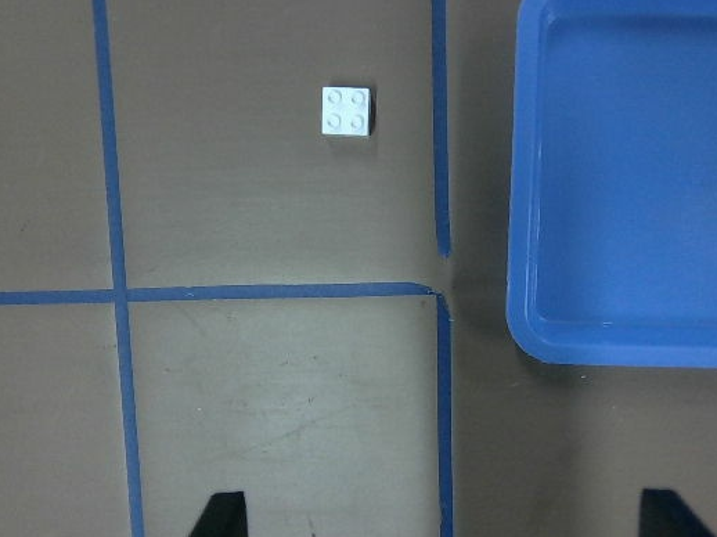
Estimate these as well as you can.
Measure the gap from the fingertips to the blue tray at (674, 195). (Unit: cm)
Answer: ~36.8 cm
